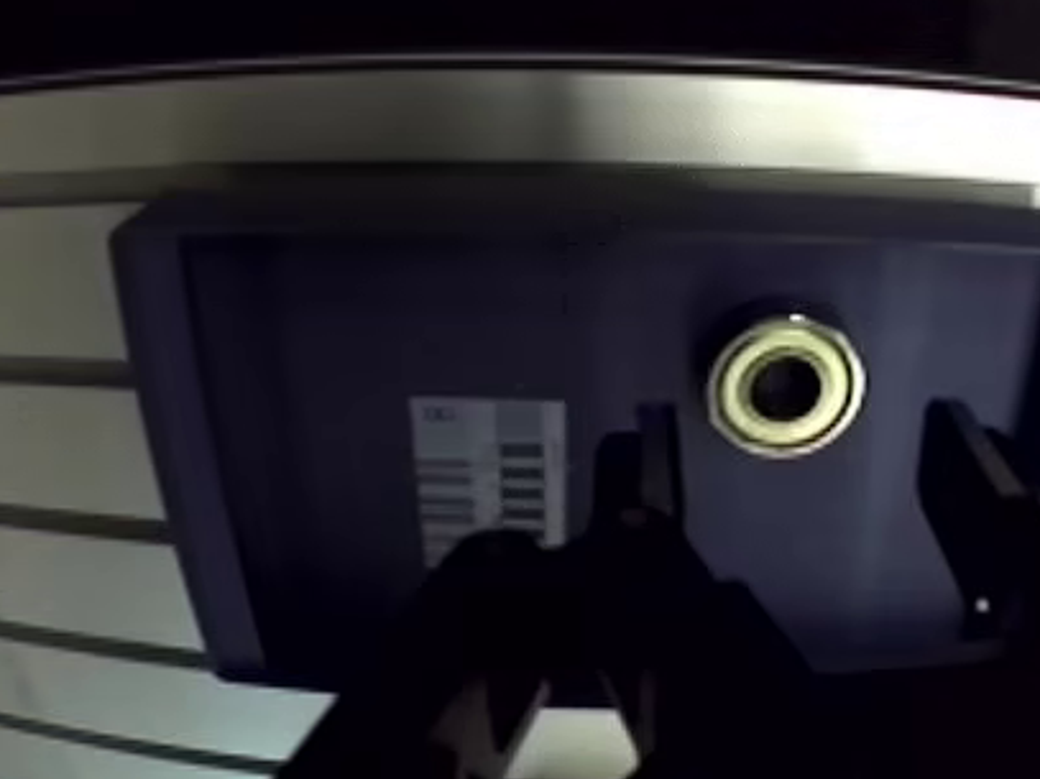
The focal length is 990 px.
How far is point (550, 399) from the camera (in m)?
0.222
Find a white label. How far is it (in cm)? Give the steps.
Pixel: (484, 440)
Opposite edges: (417, 481), (563, 481)
Apparent size = 563 - 417 = 146 px
Physical size ≈ 3.5 cm
Depth = focal length · physical size / apparent size = 990 · 3.5 / 146 = 23.7 cm
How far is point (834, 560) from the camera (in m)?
0.246
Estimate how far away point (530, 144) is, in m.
0.204
